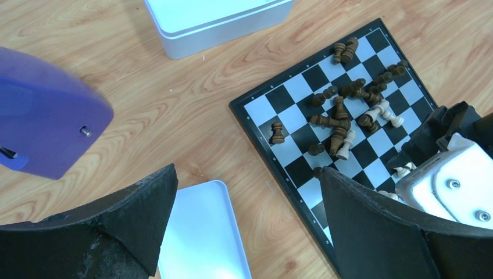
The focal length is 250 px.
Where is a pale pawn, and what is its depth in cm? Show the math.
Location: (343, 153)
Endpoints: (340, 159), (355, 131)
Apparent size = √((355 − 340)² + (159 − 131)²) = 32 px
Physical size ≈ 4.4 cm
Distance = focal length × physical size ÷ apparent size = 250 × 4.4 ÷ 32 = 34.4 cm
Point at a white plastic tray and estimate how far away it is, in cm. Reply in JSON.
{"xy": [202, 251], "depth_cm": 31.0}
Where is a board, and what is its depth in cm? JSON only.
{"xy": [278, 102], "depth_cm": 34.1}
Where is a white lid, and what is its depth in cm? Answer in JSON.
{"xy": [180, 14], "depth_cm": 28.4}
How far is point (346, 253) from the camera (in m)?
0.111
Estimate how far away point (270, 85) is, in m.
0.342
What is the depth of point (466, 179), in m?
0.131
